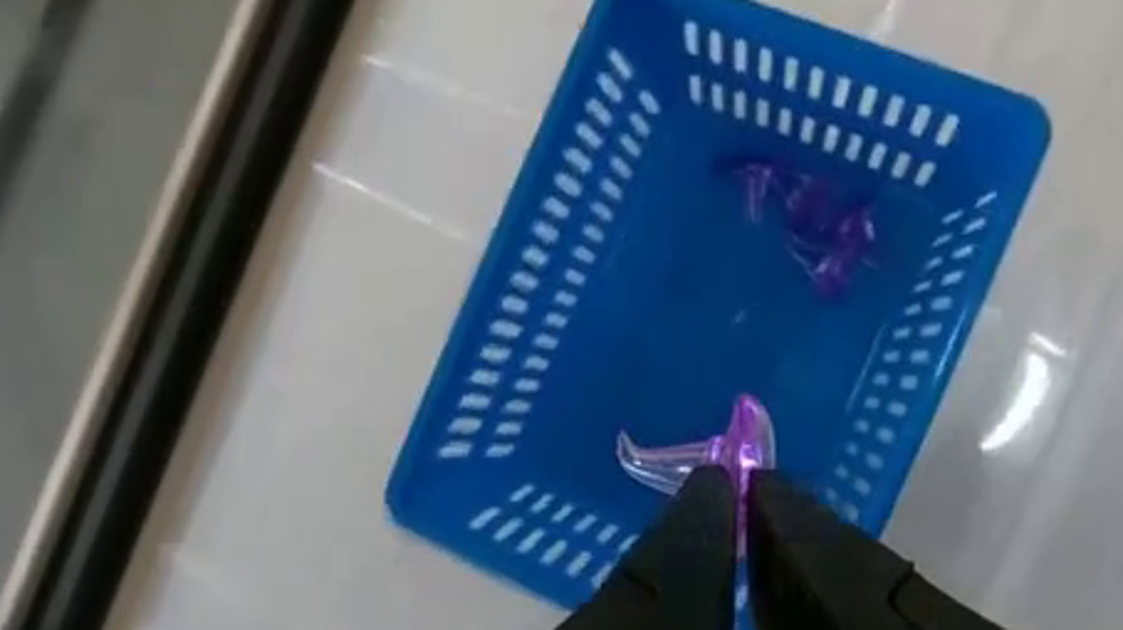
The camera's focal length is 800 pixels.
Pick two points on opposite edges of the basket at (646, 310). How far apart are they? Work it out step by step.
Physical span ≈ 11.3 cm
Edge pixels: (498, 226), (933, 410)
Span in the image = sqrt((933 - 498)^2 + (410 - 226)^2) = 472 px
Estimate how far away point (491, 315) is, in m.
0.21
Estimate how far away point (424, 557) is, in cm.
26.0
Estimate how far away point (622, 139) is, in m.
0.23
